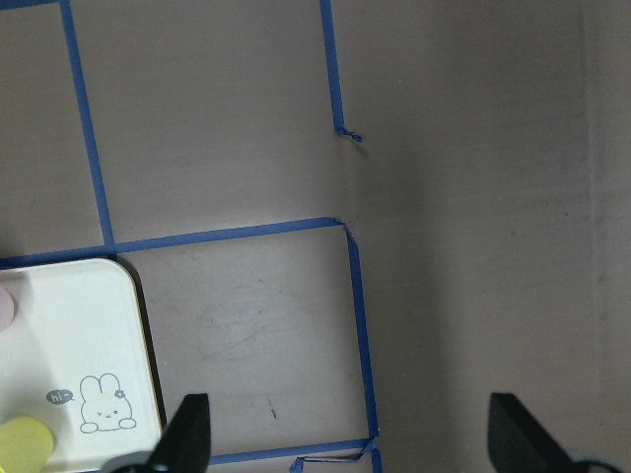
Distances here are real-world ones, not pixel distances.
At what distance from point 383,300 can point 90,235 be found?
0.298m

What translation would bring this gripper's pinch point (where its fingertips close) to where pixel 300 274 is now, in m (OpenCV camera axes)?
(-0.030, -0.021, 0.297)

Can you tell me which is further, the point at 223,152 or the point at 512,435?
the point at 223,152

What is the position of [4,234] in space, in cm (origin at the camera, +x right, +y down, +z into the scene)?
(-31.0, -0.4, 45.1)

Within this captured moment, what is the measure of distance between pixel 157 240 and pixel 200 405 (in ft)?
1.129

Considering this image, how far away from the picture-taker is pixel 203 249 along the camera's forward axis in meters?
0.454

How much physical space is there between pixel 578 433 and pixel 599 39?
39.7 centimetres

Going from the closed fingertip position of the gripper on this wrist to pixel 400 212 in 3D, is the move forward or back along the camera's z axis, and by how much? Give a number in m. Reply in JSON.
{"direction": "forward", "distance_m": 0.289}

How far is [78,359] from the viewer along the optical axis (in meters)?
0.468

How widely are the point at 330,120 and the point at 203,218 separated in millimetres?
156

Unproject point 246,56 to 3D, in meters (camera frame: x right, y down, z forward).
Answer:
(-0.066, -0.170, 0.427)

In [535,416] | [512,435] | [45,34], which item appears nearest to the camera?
[512,435]

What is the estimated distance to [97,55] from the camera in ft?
1.400

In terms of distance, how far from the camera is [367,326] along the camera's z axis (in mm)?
465

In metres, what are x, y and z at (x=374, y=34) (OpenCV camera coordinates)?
(0.052, -0.189, 0.425)

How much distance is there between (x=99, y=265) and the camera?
0.450m

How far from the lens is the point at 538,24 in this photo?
42.4 centimetres

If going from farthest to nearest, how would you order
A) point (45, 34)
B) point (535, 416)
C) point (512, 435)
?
point (535, 416), point (45, 34), point (512, 435)

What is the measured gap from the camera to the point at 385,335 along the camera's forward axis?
1.532ft

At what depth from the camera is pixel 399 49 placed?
427 millimetres

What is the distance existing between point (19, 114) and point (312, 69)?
0.282 metres

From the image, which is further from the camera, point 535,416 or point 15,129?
point 535,416

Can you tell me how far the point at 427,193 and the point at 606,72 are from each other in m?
0.202

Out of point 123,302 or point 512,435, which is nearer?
point 512,435

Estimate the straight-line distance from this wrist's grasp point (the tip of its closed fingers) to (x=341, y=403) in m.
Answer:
0.337

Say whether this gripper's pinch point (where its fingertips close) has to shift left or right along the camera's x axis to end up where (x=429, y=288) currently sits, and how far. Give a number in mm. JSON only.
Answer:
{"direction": "right", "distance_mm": 100}

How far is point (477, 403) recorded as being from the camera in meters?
0.477
